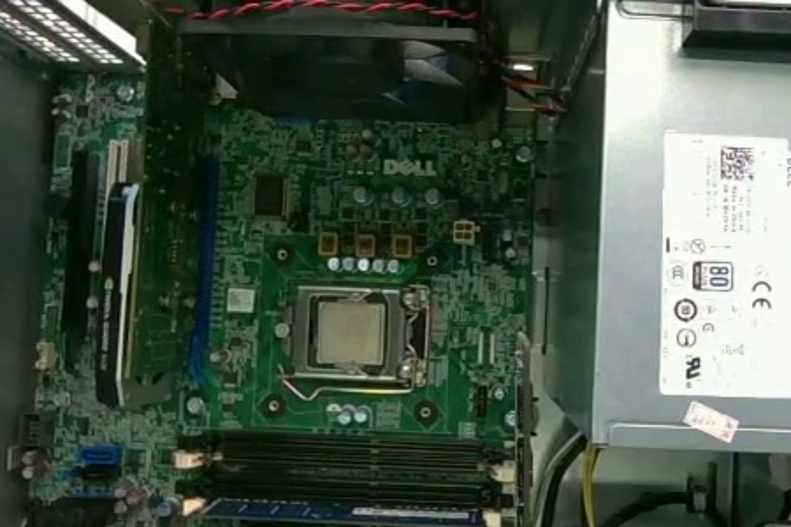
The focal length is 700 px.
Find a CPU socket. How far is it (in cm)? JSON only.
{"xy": [352, 334], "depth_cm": 33.9}
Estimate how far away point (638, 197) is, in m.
0.208
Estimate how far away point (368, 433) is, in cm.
34.3
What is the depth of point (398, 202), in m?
0.341
